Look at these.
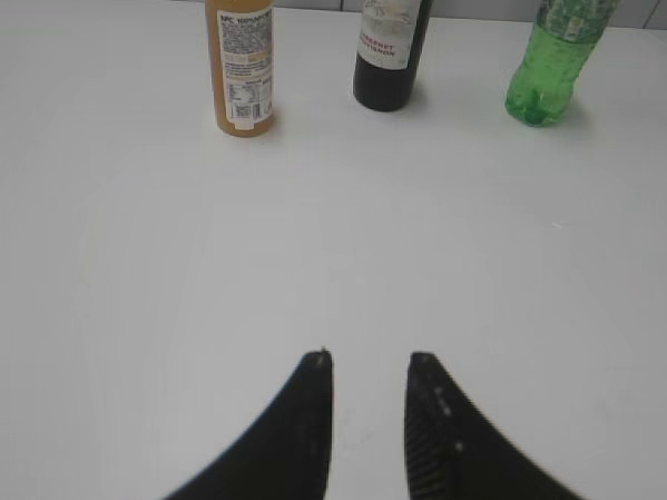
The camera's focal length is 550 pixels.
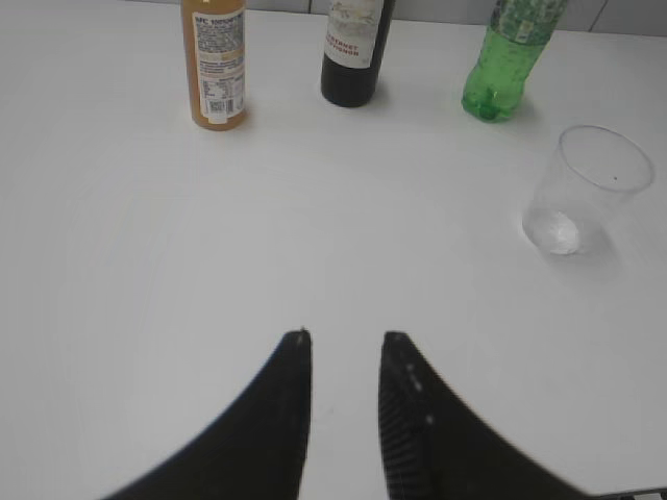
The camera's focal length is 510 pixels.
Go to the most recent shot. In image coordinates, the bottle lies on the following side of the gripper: right.
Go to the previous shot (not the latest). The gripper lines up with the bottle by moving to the right.
